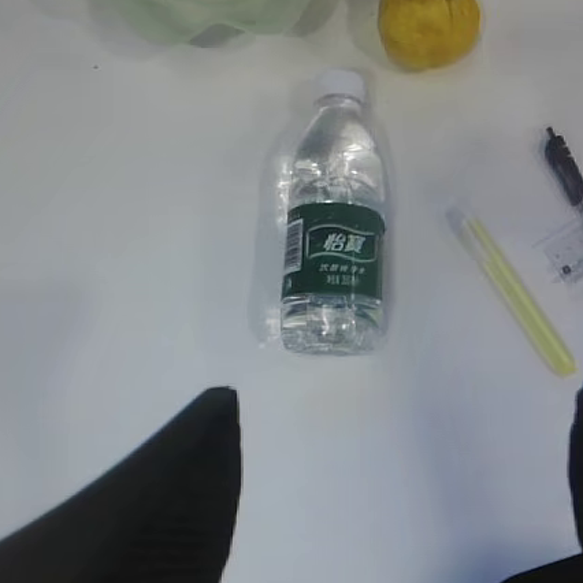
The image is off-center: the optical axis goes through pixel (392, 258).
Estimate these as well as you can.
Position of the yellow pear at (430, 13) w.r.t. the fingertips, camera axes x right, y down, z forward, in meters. (0.021, -0.187, 0.309)
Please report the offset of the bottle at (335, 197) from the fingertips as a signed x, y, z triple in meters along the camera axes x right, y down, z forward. (-0.036, -0.067, 0.275)
